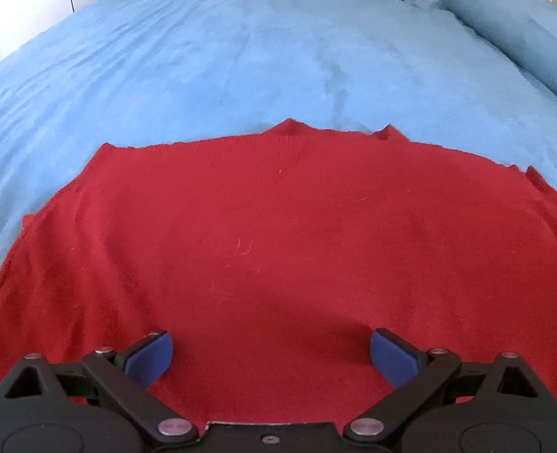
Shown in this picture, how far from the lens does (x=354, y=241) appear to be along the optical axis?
16.9 centimetres

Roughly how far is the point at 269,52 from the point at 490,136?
0.902 feet

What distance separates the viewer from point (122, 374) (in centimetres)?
7.6

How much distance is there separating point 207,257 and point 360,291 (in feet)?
0.255

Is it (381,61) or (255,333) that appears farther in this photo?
(381,61)

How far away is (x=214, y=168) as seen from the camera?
0.206m

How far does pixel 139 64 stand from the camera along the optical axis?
1.152ft

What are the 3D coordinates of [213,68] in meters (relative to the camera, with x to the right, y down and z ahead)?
(-0.072, -0.180, 0.331)

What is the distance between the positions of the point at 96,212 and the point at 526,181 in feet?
1.080

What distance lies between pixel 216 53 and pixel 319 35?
0.165m

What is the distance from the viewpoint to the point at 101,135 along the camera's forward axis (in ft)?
0.820

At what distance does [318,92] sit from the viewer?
298 millimetres

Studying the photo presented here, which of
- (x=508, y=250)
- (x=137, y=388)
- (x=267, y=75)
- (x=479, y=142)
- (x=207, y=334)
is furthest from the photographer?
(x=267, y=75)

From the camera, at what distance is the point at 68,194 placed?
19.1 centimetres

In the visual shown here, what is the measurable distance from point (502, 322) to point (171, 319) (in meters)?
0.170

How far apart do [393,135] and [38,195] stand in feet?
0.939

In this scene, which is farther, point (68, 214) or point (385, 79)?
point (385, 79)

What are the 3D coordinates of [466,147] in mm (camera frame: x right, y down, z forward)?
(173, -77, 258)

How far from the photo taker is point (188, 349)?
0.425 feet

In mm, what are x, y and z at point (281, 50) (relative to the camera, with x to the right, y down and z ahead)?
(5, -227, 373)

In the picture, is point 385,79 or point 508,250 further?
point 385,79

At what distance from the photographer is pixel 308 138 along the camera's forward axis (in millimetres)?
231

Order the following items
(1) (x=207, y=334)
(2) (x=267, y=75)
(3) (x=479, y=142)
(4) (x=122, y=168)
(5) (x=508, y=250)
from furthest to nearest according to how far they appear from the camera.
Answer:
(2) (x=267, y=75) > (3) (x=479, y=142) > (4) (x=122, y=168) > (5) (x=508, y=250) > (1) (x=207, y=334)
